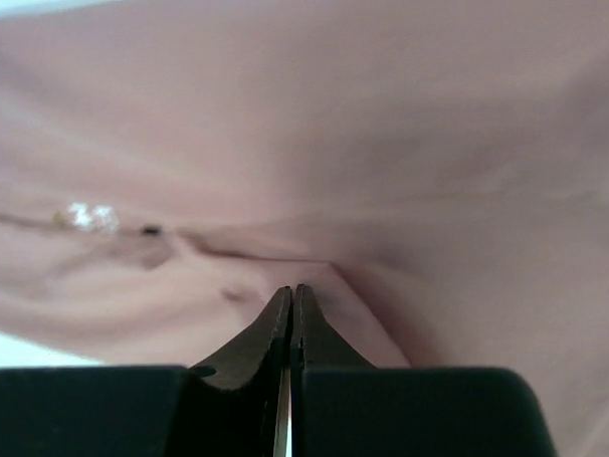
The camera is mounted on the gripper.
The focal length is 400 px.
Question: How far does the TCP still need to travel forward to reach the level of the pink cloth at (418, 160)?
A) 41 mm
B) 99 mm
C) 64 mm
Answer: A

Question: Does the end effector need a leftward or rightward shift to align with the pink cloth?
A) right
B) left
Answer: A

